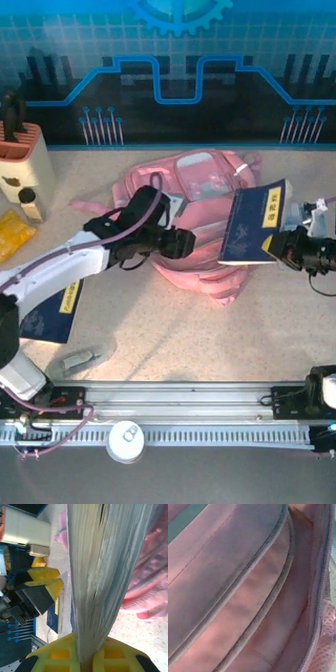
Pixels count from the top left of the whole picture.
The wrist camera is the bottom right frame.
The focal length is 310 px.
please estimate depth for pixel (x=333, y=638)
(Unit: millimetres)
244 millimetres.

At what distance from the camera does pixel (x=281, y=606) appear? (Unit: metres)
0.231 metres.

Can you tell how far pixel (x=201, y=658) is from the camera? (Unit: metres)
0.192 metres.

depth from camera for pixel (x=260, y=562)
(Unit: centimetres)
22.8 centimetres.

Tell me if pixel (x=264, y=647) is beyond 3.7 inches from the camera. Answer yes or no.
Yes.

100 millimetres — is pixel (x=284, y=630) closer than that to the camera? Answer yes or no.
No.

